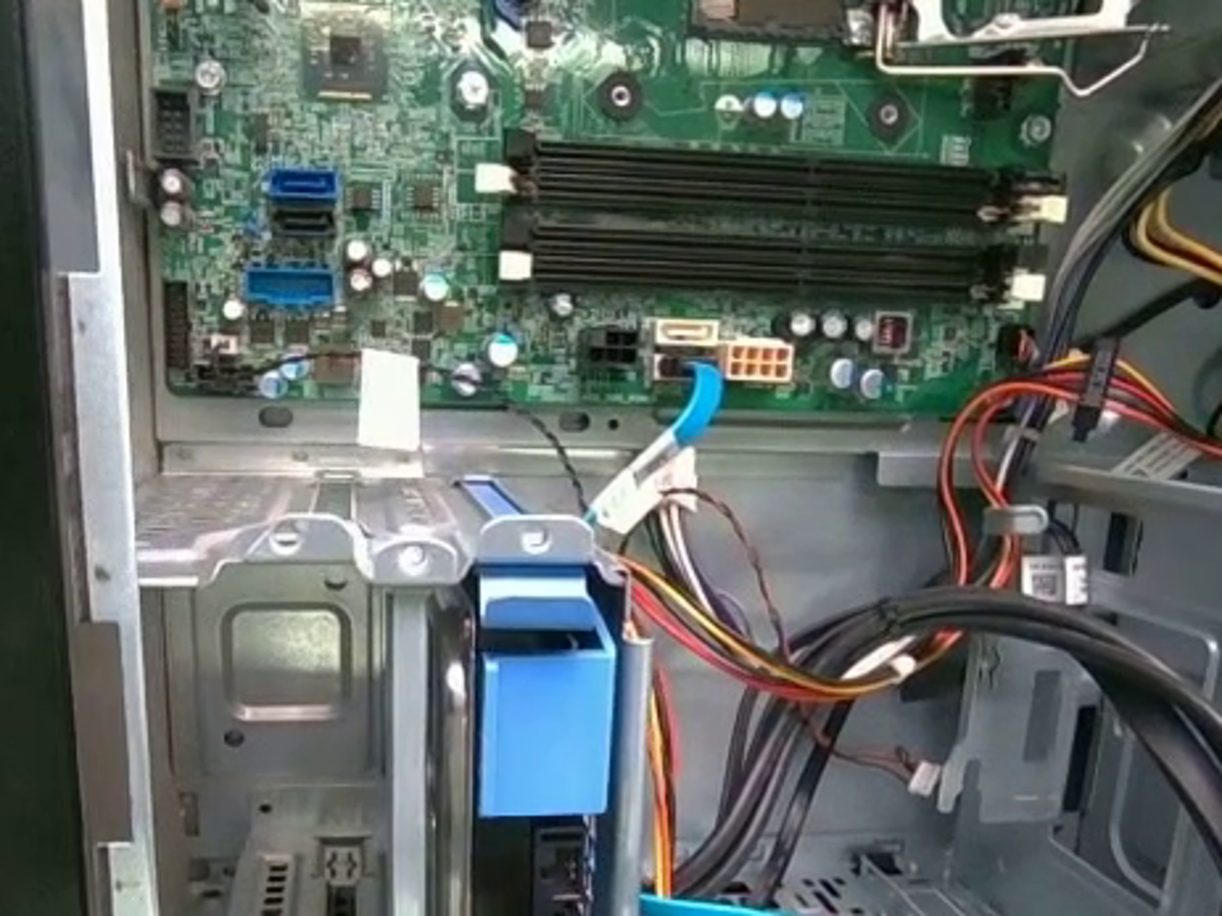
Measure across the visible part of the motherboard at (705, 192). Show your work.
Actual size: about 24.6 cm
Edge pixels: (154, 192), (1059, 192)
Size in pixels = 1059 - 154 = 905 px
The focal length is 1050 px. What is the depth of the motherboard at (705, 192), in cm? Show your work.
Distance from the camera = focal length * actual size / size in pixels = 1050 * 24.6 / 905 = 28.5 cm
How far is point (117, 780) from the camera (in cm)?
14.8
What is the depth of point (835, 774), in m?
0.355
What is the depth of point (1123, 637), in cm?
24.5
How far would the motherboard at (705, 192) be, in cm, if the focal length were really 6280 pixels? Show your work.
Distance from the camera = focal length * actual size / size in pixels = 6280 * 24.6 / 905 = 170.7 cm
